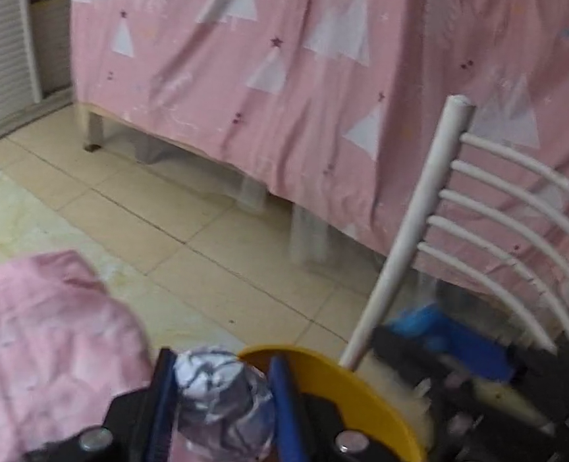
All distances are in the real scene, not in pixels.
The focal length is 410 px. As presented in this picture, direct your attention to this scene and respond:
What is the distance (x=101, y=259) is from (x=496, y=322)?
1304mm

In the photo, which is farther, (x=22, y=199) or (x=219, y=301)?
(x=22, y=199)

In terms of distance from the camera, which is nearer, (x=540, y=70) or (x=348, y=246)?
(x=540, y=70)

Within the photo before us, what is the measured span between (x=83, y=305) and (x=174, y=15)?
1224mm

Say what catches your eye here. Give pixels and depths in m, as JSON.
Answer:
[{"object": "crumpled white paper ball", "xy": [224, 411], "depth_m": 0.097}, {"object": "yellow bin", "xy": [355, 411], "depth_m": 0.358}, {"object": "pink curtain", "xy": [349, 20], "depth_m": 0.988}]

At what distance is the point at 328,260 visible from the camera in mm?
1322

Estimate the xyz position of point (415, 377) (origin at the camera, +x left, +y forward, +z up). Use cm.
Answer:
(-5.5, 15.1, -5.7)

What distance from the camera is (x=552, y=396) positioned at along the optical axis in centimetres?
14.7

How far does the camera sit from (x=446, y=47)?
3.070 ft

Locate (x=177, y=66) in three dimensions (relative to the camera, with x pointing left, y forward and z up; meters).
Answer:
(0.337, 1.242, 0.557)

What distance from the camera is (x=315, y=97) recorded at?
3.602ft

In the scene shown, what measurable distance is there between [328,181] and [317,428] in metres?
1.09

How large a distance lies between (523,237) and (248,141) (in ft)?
3.18

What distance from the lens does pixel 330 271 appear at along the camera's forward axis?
1344 millimetres

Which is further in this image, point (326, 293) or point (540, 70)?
point (326, 293)

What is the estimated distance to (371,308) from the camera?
1.766 ft

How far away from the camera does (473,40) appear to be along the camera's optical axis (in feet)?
2.99

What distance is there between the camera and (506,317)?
3.703 feet
